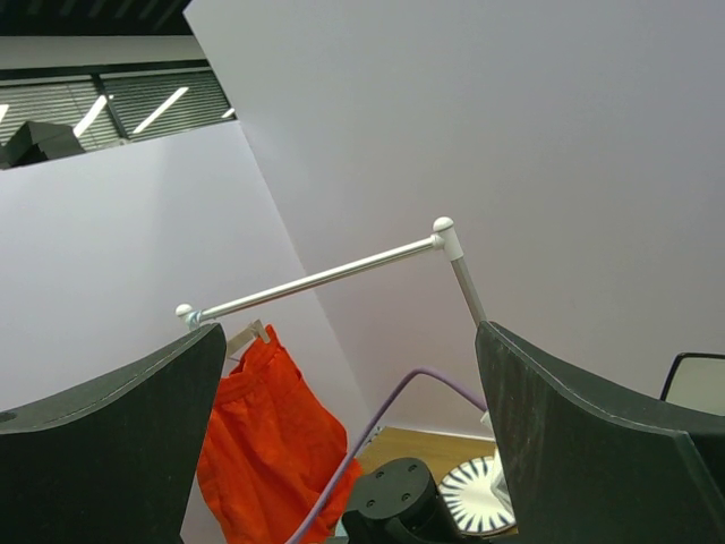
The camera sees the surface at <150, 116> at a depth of 3130 millimeters.
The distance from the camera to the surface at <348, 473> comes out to 1084 millimeters.
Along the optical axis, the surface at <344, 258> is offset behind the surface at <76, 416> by 1046 millimeters.
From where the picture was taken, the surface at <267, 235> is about 1167 millimeters away.
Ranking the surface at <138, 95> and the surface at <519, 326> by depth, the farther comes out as the surface at <138, 95>.
